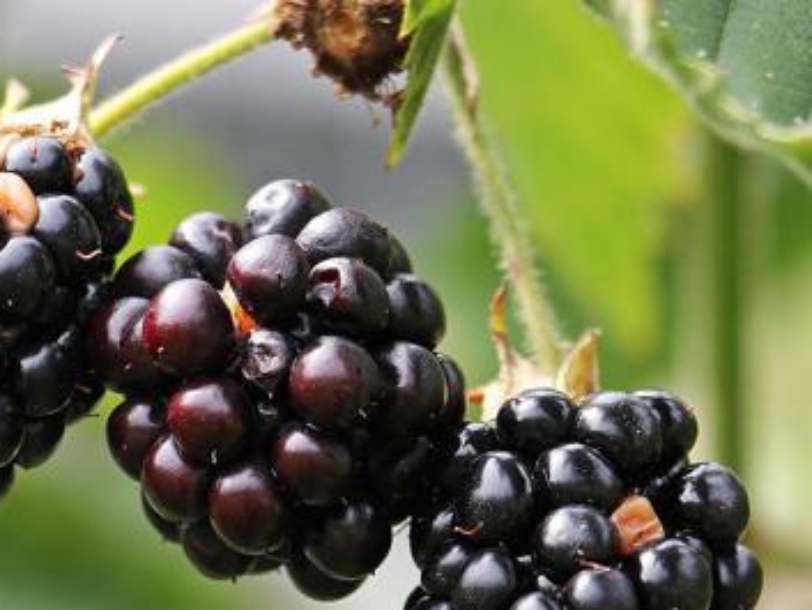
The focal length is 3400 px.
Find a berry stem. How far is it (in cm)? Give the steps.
Position in the image: (502, 208)
Endpoints: (456, 24), (553, 374)
Span in pixels = √((553 - 456)² + (374 - 24)²) = 363 px
True span ≈ 2.0 cm
Depth = focal length · true span / span in pixels = 3400 · 2.0 / 363 = 18.7 cm
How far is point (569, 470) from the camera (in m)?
0.171
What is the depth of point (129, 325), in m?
0.175
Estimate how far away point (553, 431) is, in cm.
17.4
